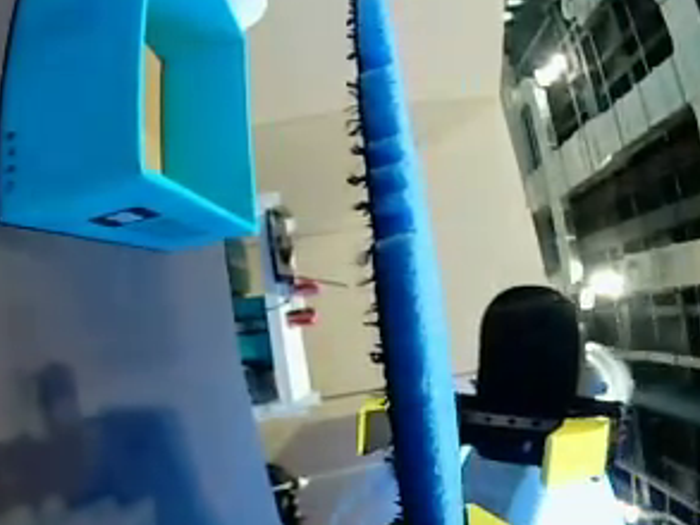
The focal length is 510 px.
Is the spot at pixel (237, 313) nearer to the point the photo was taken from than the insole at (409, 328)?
No.
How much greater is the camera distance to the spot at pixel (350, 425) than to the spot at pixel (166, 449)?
Approximately 5.4 ft.
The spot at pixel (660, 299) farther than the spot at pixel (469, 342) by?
Approximately 8.4 ft.
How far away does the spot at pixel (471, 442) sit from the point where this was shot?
Approximately 0.9 ft.
